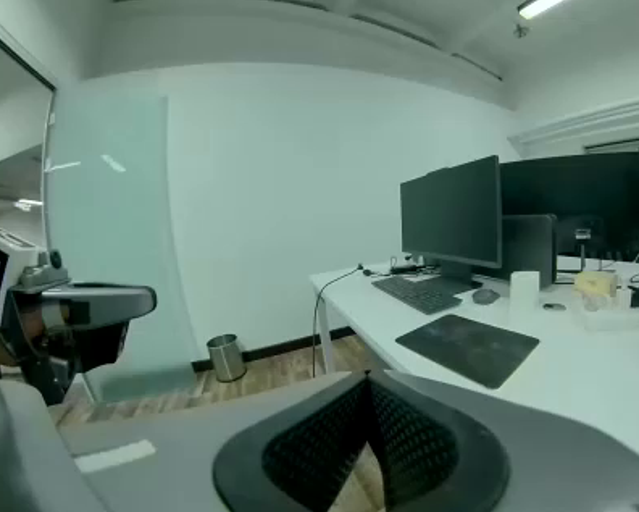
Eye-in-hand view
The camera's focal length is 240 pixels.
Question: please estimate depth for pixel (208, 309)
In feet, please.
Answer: 6.2 feet

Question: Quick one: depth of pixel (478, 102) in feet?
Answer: 8.2 feet

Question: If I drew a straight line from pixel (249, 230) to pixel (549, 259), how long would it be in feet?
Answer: 6.2 feet

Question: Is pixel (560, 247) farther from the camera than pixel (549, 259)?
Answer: yes

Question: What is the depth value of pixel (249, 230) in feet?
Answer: 6.4 feet

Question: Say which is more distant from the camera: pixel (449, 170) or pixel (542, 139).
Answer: pixel (542, 139)

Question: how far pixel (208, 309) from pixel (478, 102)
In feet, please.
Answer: 12.9 feet

